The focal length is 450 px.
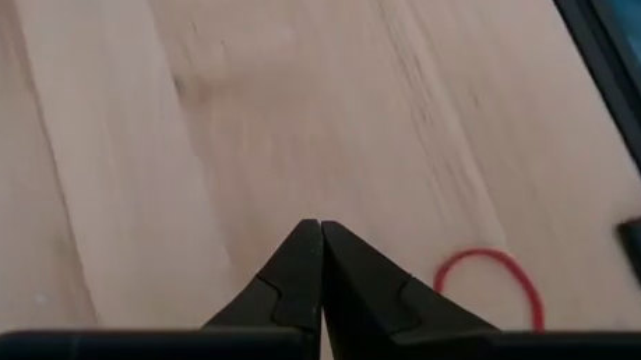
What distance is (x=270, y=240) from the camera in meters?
0.151

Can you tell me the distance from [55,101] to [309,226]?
0.352 feet

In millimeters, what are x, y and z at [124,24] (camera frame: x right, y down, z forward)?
(-71, -56, 156)

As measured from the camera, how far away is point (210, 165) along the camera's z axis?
0.499ft

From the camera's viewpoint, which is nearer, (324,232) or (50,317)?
(324,232)

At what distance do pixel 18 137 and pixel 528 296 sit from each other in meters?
0.181

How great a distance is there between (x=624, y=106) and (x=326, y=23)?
0.117m

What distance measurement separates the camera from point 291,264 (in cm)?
8.1

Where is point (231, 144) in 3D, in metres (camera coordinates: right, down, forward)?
(-0.031, -0.012, 0.154)

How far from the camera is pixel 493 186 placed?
0.542ft

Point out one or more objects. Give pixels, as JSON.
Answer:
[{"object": "red rubber band", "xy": [488, 283]}]

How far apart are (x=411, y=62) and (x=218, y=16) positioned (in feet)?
0.240

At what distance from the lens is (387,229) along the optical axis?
0.157 m

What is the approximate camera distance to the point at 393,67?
0.168 m

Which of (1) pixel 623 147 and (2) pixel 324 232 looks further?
(1) pixel 623 147

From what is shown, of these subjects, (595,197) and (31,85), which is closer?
(31,85)

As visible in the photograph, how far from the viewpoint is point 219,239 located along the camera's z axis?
14.8 centimetres

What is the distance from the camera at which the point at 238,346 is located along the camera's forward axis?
0.035 meters
